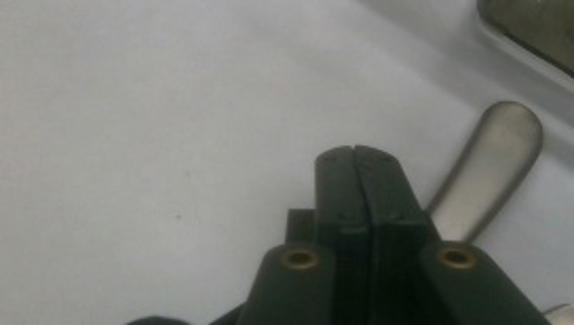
The surface at x=155, y=7 lies at a distance from the surface at x=522, y=9 of about 4.5 in.
Measured from the camera, the surface at x=507, y=108 is 5.0 in away.
The Euclidean distance from the surface at x=507, y=108 to the surface at x=330, y=279 measures 3.6 in.
The surface at x=522, y=9 appears at a camera distance of 4.9 in.
Comparing how far the surface at x=155, y=7 and the surface at x=7, y=235 are from the camera, the nearer is the surface at x=7, y=235.
